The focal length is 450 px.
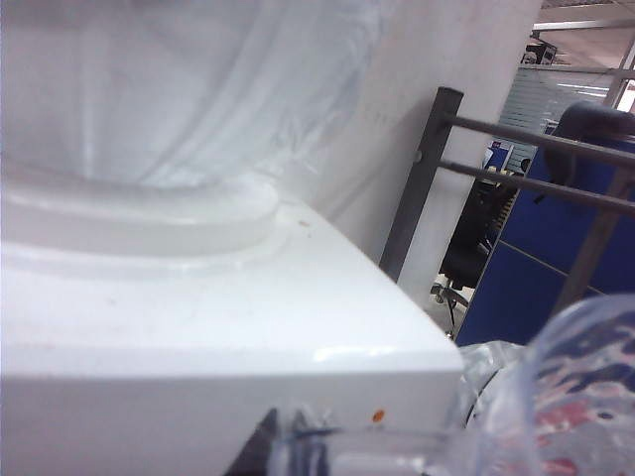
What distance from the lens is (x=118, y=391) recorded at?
0.415 ft

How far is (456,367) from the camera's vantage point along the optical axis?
0.187 metres

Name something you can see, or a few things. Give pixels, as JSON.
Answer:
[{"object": "clear dimpled plastic mug", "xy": [585, 387]}]

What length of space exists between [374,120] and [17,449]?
40.5 centimetres

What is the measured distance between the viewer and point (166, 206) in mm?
189

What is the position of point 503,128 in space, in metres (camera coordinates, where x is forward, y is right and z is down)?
(0.390, 0.153, -0.096)

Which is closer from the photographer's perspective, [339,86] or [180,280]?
[180,280]

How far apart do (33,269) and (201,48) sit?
0.091 meters

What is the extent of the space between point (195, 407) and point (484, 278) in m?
1.810

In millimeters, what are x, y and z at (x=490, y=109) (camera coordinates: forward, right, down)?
(508, 185, -146)

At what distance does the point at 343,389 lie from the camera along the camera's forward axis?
0.161m

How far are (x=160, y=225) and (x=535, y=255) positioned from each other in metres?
1.628

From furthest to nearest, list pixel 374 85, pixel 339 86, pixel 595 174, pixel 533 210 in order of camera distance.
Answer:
pixel 533 210 > pixel 595 174 > pixel 374 85 > pixel 339 86

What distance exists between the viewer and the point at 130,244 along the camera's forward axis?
0.564ft

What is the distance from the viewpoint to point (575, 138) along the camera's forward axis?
1.405 meters

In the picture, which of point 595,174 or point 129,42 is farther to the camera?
point 595,174

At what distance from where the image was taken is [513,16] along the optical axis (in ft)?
1.554

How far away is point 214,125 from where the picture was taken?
0.557 feet
